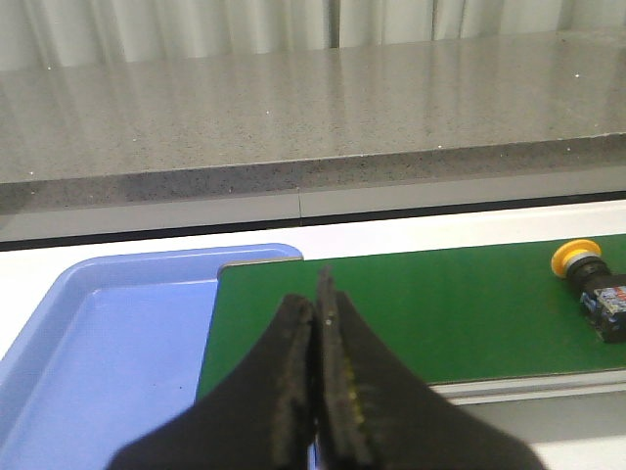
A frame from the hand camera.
Looking at pixel (517,447) and pixel (42,258), what sits nearer the lens is pixel (517,447).
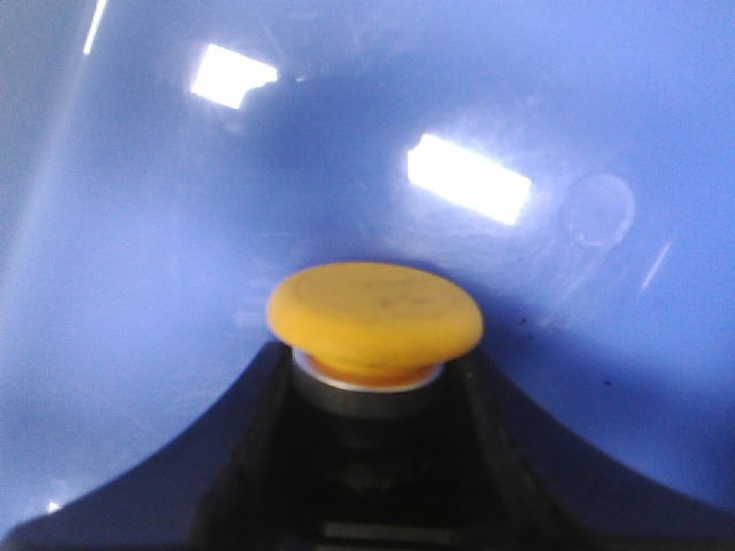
Looking at pixel (318,256) and pixel (376,371), what sits nearer the lens is pixel (376,371).
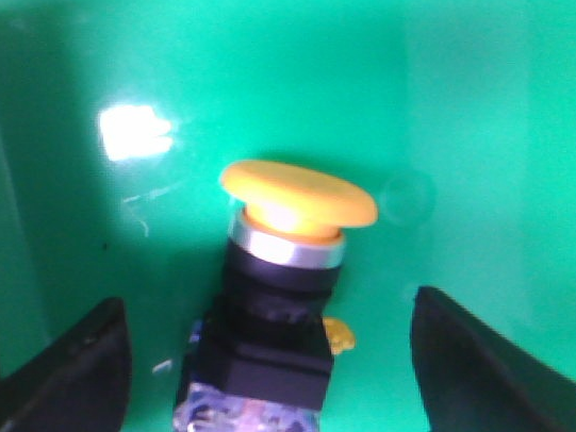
Looking at pixel (89,352) and pixel (60,264), what sits nearer the lens is pixel (89,352).
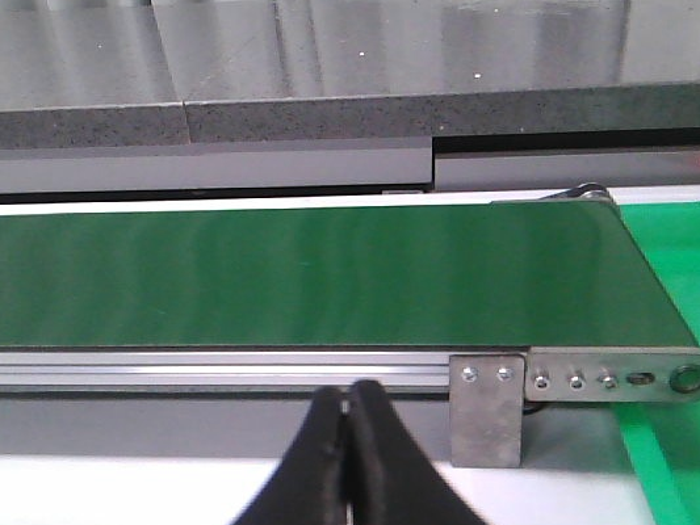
Looking at pixel (125,423) and pixel (240,387), what sits nearer the lens is pixel (240,387).
